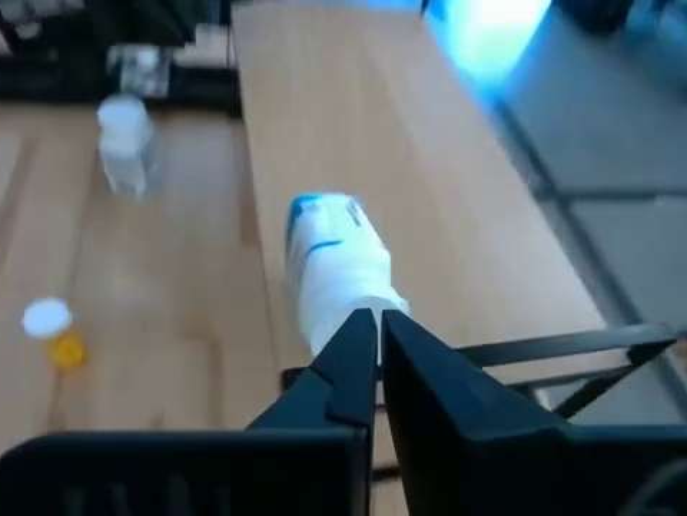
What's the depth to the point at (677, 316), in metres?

1.63

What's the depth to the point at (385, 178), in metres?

0.31

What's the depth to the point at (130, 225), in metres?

0.43

